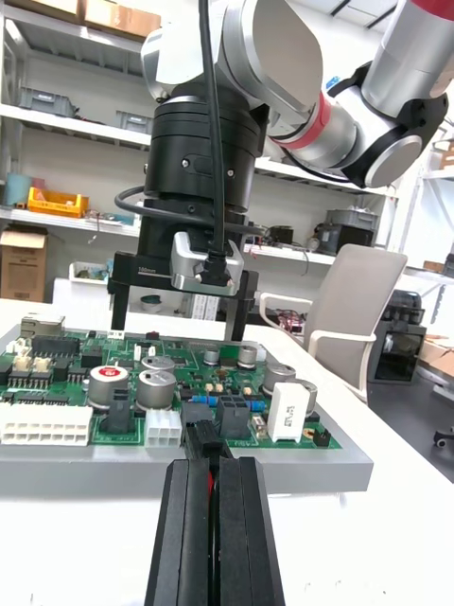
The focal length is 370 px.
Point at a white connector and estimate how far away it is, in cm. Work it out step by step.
Position in the image: (158, 428)
Endpoints: (163, 410), (163, 446)
Apparent span = 446 - 410 = 36 px
Physical span: about 1.6 cm
Depth = focal length * physical span / apparent span = 370 * 1.6 / 36 = 16.4 cm
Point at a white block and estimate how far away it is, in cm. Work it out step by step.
Position in the image: (288, 407)
Endpoints: (283, 438), (293, 383)
Apparent span = sqrt((293 - 283)^2 + (438 - 383)^2) = 56 px
Physical span: about 2.8 cm
Depth = focal length * physical span / apparent span = 370 * 2.8 / 56 = 18.5 cm
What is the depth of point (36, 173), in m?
2.53
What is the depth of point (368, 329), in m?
1.26
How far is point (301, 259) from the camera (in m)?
2.77
